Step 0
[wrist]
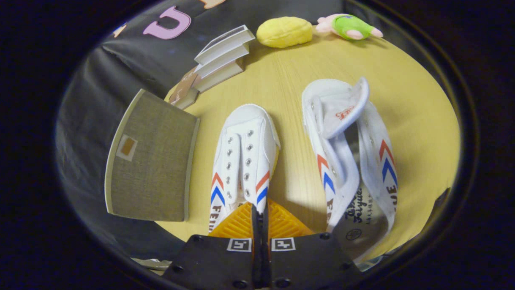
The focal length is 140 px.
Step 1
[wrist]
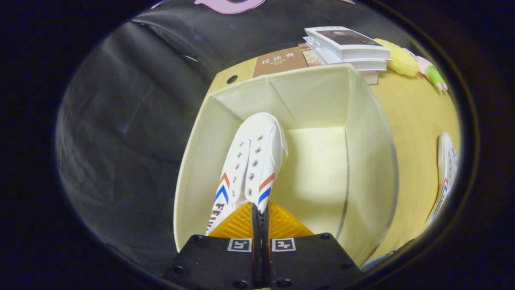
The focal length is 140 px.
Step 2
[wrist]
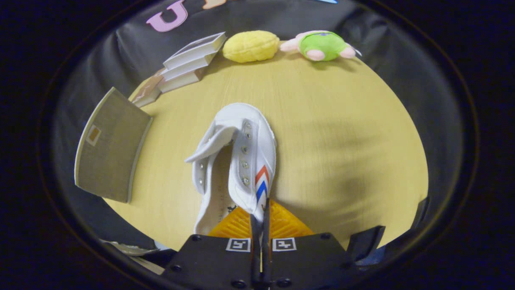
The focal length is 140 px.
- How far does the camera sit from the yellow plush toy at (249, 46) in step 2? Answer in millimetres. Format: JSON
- {"result_mm": 272}
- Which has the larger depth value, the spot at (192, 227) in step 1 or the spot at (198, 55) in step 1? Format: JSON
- {"result": "spot at (198, 55) in step 1"}
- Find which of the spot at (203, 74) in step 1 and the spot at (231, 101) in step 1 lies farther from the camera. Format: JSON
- {"result": "spot at (203, 74) in step 1"}
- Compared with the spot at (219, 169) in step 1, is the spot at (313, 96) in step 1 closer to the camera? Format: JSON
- {"result": true}
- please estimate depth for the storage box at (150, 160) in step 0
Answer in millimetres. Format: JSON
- {"result_mm": 195}
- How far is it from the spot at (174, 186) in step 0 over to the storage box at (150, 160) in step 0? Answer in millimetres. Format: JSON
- {"result_mm": 81}
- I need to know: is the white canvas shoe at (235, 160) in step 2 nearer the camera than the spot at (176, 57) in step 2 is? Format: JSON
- {"result": true}
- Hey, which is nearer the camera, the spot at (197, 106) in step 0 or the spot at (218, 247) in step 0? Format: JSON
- {"result": "spot at (218, 247) in step 0"}
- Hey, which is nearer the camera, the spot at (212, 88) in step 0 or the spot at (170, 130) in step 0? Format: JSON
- {"result": "spot at (170, 130) in step 0"}
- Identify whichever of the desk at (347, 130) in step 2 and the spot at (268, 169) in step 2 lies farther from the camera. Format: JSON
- {"result": "desk at (347, 130) in step 2"}
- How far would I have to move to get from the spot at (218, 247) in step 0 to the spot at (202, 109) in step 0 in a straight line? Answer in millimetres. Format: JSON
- {"result_mm": 361}
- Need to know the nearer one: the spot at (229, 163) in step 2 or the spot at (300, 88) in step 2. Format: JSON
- {"result": "spot at (229, 163) in step 2"}
